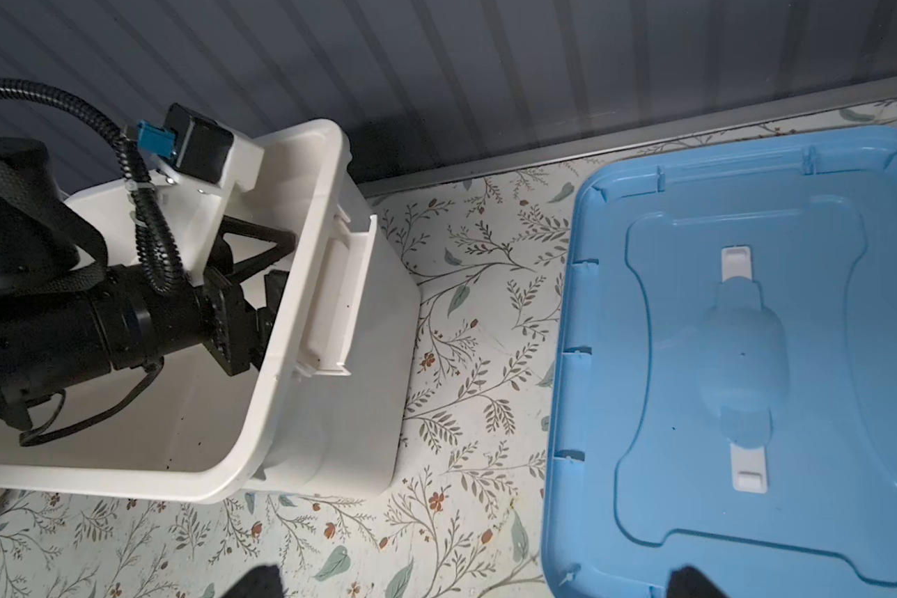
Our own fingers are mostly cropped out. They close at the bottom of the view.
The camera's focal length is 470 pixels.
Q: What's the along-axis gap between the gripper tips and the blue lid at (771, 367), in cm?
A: That'd be 19.7 centimeters.
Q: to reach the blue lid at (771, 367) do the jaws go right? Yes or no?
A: Yes
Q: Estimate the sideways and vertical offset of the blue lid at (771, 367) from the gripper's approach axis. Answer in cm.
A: You'd move 19.8 centimeters right and 7.3 centimeters down.
